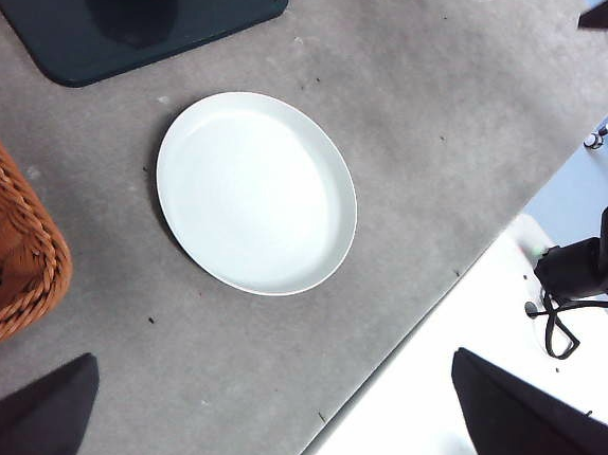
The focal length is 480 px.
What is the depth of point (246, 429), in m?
0.366
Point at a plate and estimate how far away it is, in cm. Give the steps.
Pixel: (255, 192)
Endpoints: (172, 124), (341, 263)
Span in the image = √((341 - 172)² + (263 - 124)²) = 219 px
True span ≈ 18.7 cm
Distance from the camera = focal length × true span / span in the image = 480 × 18.7 / 219 = 41.0 cm
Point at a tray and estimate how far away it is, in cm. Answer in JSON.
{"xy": [68, 36], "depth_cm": 38.5}
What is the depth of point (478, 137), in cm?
58.6
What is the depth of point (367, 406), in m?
0.415
